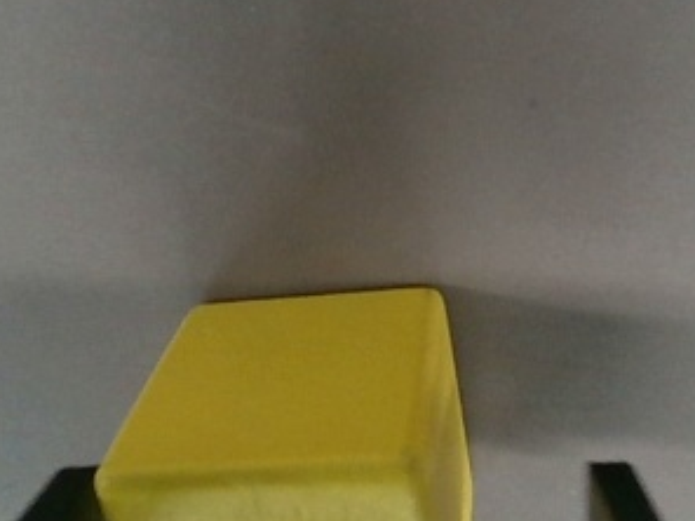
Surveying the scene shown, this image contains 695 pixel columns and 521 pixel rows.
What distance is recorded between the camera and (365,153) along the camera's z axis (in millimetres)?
165

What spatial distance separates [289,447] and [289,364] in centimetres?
2.2

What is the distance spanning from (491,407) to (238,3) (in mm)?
94

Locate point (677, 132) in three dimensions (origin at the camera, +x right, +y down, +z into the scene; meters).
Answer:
(0.057, -0.022, 0.153)

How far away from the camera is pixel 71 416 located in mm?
204

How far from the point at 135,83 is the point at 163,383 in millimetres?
53

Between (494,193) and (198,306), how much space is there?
6.2cm

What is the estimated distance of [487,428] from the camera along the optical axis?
0.189m

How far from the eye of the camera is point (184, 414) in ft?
0.494

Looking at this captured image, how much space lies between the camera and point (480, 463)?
7.63 inches

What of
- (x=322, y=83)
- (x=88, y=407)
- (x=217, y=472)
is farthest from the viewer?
(x=88, y=407)

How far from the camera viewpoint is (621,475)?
147 mm

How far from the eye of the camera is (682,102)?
0.150 metres

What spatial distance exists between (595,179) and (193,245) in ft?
0.252

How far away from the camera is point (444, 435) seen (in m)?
0.154

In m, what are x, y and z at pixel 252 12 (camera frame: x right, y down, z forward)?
(-0.016, -0.043, 0.155)

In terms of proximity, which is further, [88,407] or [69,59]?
[88,407]

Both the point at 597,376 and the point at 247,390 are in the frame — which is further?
the point at 597,376

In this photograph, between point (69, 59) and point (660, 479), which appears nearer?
point (69, 59)

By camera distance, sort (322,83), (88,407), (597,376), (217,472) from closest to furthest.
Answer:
(217,472), (322,83), (597,376), (88,407)

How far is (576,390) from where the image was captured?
0.182 meters

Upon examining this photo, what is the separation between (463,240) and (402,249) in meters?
0.012

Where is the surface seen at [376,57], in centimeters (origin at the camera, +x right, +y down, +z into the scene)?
(0.5, -3.5, 15.6)
